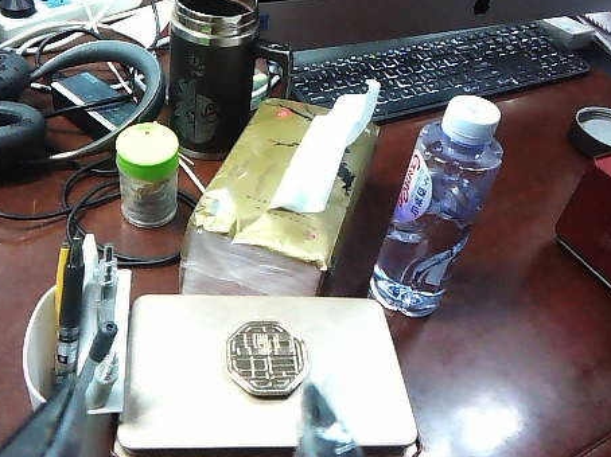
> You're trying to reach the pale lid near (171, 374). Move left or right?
left
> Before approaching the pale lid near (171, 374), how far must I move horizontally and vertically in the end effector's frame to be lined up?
left by 33 millimetres; down by 185 millimetres
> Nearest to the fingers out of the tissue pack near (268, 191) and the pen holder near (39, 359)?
the pen holder
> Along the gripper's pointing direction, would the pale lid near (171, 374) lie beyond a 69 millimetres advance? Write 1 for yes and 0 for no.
1
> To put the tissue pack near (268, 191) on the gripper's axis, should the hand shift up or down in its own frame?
down
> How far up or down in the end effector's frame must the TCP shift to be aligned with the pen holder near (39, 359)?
down by 174 millimetres
